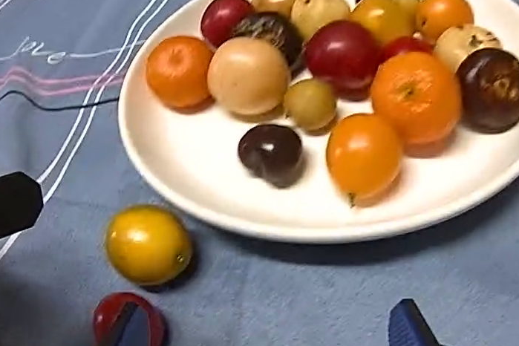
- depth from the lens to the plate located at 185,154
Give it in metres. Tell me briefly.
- The plate located at 185,154 sits 0.25 m from the camera.
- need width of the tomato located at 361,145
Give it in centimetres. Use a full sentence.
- The real-world width of the tomato located at 361,145 is close to 4 cm.
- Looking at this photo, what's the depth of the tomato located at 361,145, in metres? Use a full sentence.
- The tomato located at 361,145 is at a depth of 0.20 m.
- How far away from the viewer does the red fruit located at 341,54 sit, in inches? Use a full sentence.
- Looking through the camera, the red fruit located at 341,54 is about 9 in away.
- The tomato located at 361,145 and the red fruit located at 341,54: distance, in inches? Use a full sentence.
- Taking depth into account, the tomato located at 361,145 and the red fruit located at 341,54 are 3 in apart.
